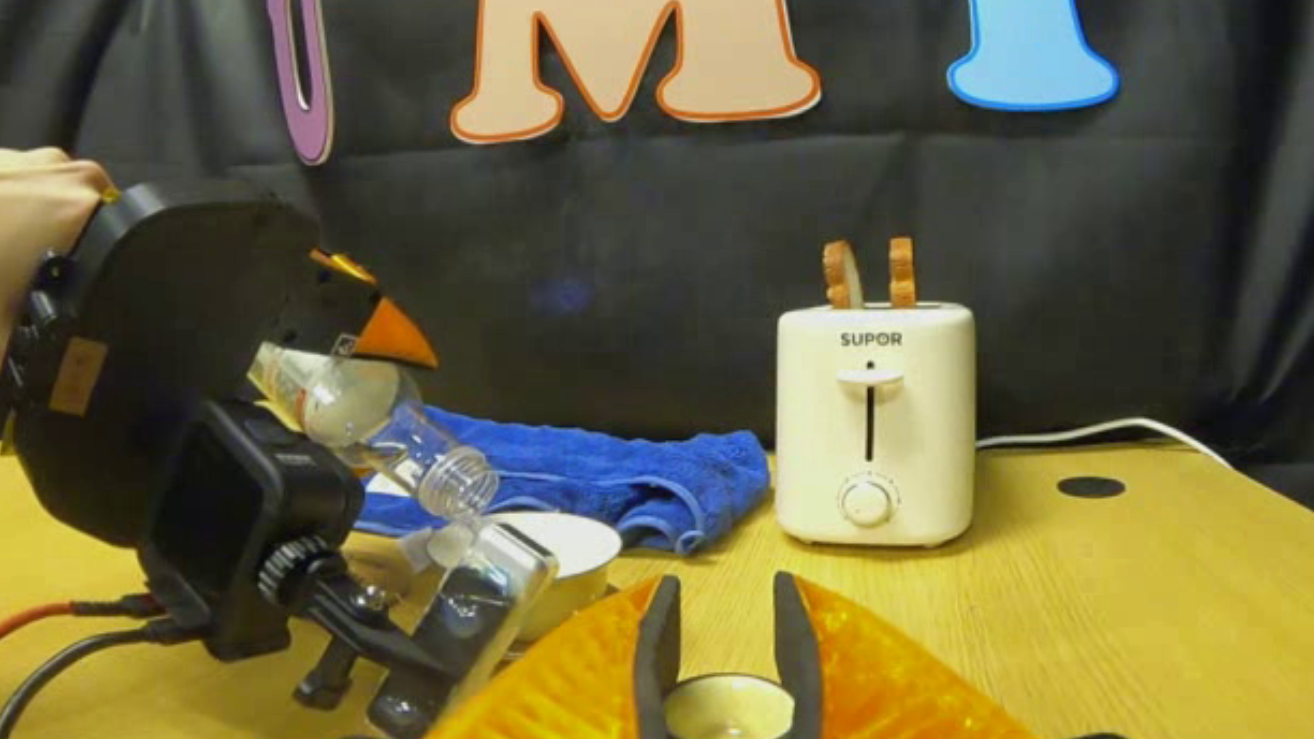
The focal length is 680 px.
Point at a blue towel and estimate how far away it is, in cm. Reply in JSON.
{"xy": [679, 488], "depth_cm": 43.4}
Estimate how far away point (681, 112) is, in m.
0.643
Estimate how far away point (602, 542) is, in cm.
29.8
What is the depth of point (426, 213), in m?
0.709
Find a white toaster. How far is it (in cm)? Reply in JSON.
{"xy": [879, 366], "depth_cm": 40.2}
